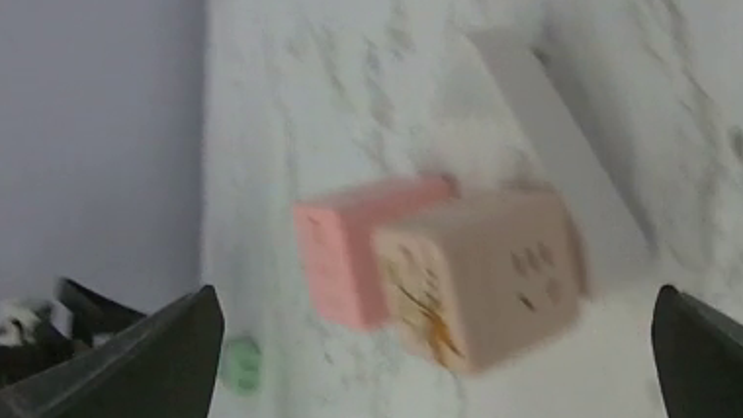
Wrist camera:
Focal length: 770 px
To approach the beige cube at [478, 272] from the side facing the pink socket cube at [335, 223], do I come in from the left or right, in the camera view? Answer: left
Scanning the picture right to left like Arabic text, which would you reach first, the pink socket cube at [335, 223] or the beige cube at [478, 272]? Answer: the beige cube
